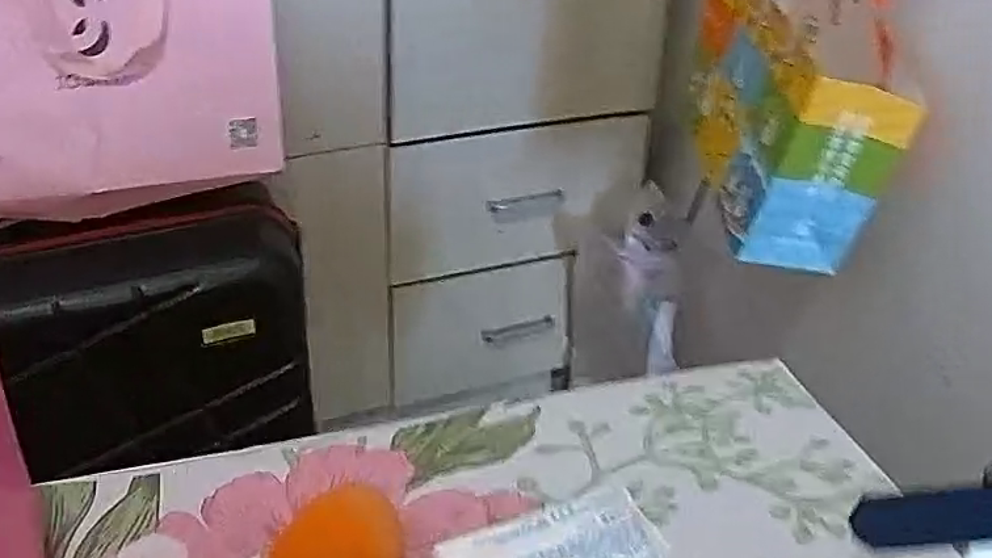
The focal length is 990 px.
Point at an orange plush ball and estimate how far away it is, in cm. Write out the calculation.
Location: (336, 548)
Endpoints: (268, 540), (412, 540)
Size in pixels = 412 - 268 = 144 px
Actual size ≈ 5.5 cm
Depth = focal length · actual size / size in pixels = 990 · 5.5 / 144 = 37.8 cm
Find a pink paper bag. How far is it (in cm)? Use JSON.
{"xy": [104, 53], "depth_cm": 76.4}
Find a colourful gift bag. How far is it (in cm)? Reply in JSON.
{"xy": [806, 158], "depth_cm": 75.1}
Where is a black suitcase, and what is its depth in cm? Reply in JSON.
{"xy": [124, 328], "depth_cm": 80.4}
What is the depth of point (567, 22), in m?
1.060
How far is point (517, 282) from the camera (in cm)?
126.3
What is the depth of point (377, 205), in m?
1.107
